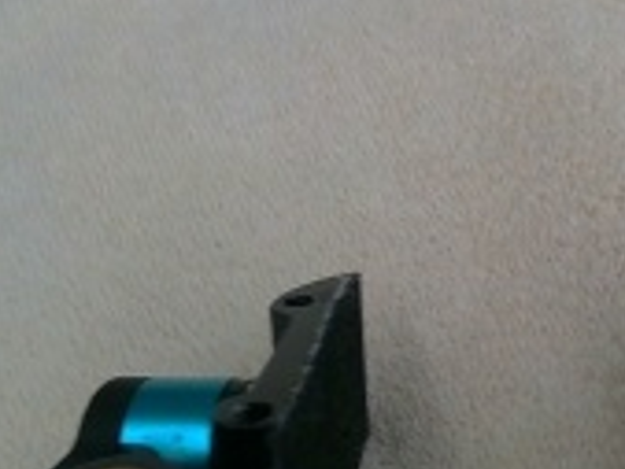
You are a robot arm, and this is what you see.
does the camera sit more than 20 cm from the point at [530, 300]
a: No b: Yes
a
The point at [467, 42] and the point at [160, 371]: which of them is farther from the lens?
a: the point at [467, 42] b: the point at [160, 371]
a
How far from the camera would you say the point at [5, 153] is?
a: 9.6 cm b: 14.9 cm
b
how far behind the point at [149, 404], depth-wise, is the point at [578, 371]?
a: 1.2 cm b: 2.6 cm c: 5.5 cm
b
